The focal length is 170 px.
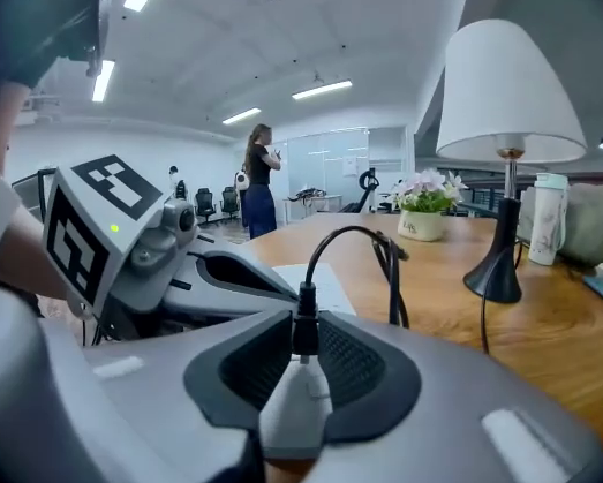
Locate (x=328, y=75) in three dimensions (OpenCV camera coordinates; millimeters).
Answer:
(574, -3669, 2864)

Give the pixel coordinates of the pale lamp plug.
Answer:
(298, 410)

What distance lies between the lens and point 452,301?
0.599 feet

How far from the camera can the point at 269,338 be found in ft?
0.286

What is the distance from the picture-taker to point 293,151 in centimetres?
438.3

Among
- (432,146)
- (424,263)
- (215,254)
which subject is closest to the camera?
(215,254)

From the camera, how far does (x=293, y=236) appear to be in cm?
54.7

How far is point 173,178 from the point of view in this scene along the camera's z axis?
3.784 metres

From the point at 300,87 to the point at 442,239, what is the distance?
4.746 meters

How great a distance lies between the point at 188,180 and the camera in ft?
14.175

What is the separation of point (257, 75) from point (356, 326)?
4784 mm

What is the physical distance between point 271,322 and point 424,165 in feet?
21.988

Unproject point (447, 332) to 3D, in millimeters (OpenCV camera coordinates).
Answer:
(150, 99, 139)

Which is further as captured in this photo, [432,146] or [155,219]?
[432,146]

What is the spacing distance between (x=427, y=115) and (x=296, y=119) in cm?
318.3

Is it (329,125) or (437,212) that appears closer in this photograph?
(437,212)

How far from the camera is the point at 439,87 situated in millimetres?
1285

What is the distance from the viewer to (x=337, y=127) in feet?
12.231
